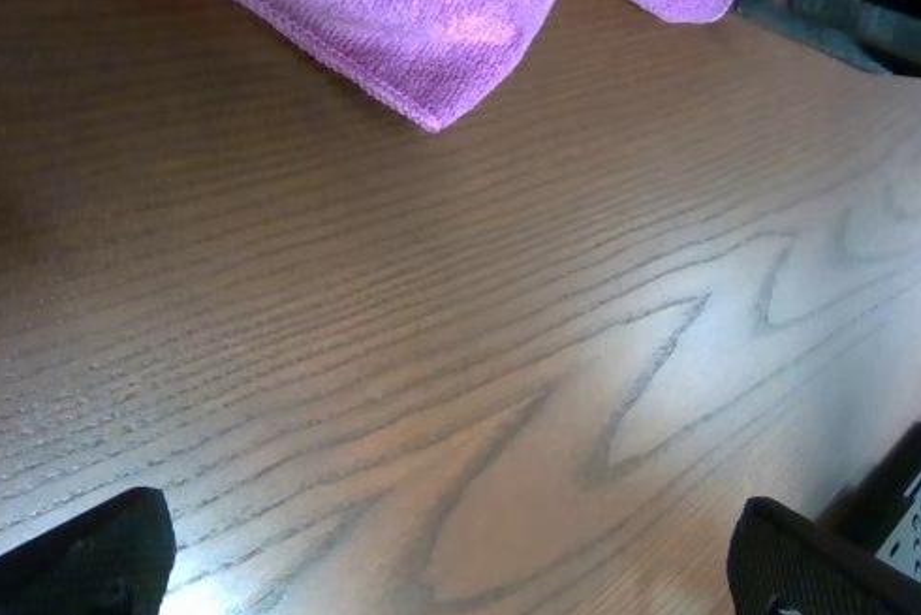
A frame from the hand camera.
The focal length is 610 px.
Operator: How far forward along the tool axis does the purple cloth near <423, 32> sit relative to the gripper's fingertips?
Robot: The purple cloth near <423, 32> is 11.6 centimetres ahead.
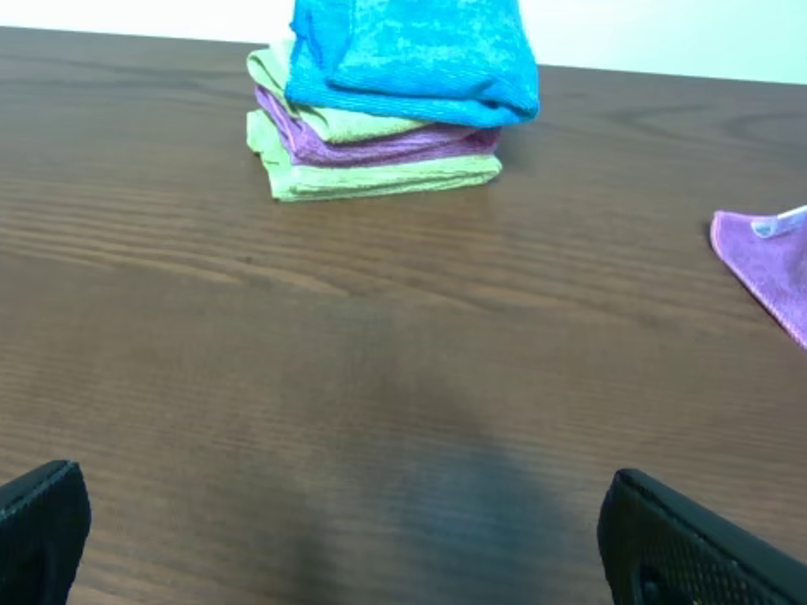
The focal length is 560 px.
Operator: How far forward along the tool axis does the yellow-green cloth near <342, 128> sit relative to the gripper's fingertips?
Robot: The yellow-green cloth near <342, 128> is 27.1 centimetres ahead.
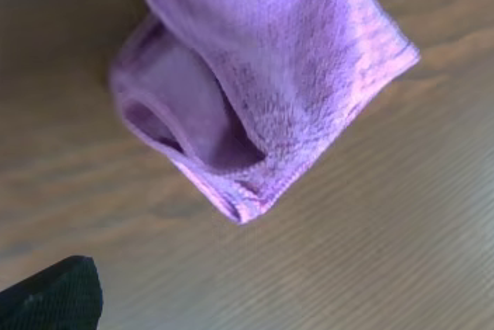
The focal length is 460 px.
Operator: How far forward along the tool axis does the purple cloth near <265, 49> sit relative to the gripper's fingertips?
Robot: The purple cloth near <265, 49> is 13.1 centimetres ahead.
